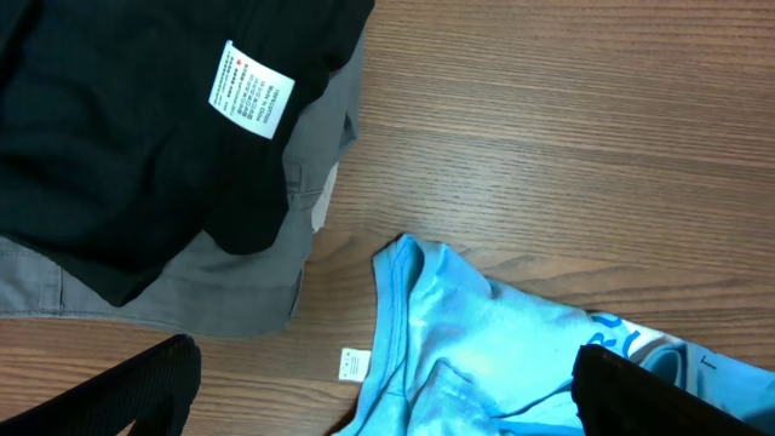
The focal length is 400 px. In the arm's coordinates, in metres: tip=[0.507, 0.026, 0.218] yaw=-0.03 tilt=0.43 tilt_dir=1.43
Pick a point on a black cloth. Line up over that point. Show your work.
Black cloth: at (133, 170)
Spot straight below the gripper: (372, 253)
Error right in the picture ≈ -0.106 m
Error up in the picture ≈ 0.052 m
Picture right, in the arm's axes = (cos(yaw), sin(yaw)) = (cos(-0.03), sin(-0.03)) = (1.000, -0.030)
Picture up, in the arm's axes = (-sin(yaw), cos(yaw)) = (0.030, 1.000)
Move = error right × picture right + error up × picture up = -0.106 × (1.000, -0.030) + 0.052 × (0.030, 1.000) = (-0.104, 0.055) m
Target = tip + move = (0.507, 0.026) + (-0.104, 0.055) = (0.403, 0.081) m
Distance to move = √((-0.104)² + 0.055²) = 0.118 m
Lined up to begin with (within 0.02 m)? 0.118 ≥ 0.02, so no
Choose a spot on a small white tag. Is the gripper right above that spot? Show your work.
Small white tag: at (251, 89)
Spot straight below the gripper: (372, 253)
Error right in the picture ≈ -0.049 m
Error up in the picture ≈ 0.083 m
Picture right, in the arm's axes = (cos(yaw), sin(yaw)) = (cos(-0.03), sin(-0.03)) = (1.000, -0.030)
Picture up, in the arm's axes = (-sin(yaw), cos(yaw)) = (0.030, 1.000)
Move = error right × picture right + error up × picture up = -0.049 × (1.000, -0.030) + 0.083 × (0.030, 1.000) = (-0.047, 0.084) m
Target = tip + move = (0.507, 0.026) + (-0.047, 0.084) = (0.460, 0.110) m
Distance to move = √((-0.047)² + 0.084²) = 0.096 m
Lined up (within 0.02 m)? 0.096 ≥ 0.02, so no
